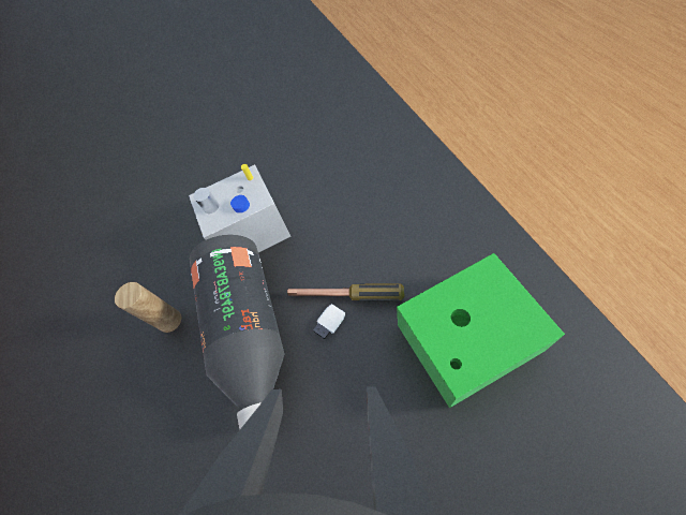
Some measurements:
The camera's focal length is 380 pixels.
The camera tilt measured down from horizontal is 60 degrees.
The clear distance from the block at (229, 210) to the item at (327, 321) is 4 inches.
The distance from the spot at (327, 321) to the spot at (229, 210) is 6 inches.
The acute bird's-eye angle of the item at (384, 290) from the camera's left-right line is 3 degrees.
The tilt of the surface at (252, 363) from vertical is 50 degrees.
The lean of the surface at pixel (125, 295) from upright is 90 degrees.
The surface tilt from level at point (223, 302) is 3 degrees.
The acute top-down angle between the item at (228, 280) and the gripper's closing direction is 72 degrees.
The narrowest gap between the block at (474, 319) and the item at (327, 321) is 2 inches.
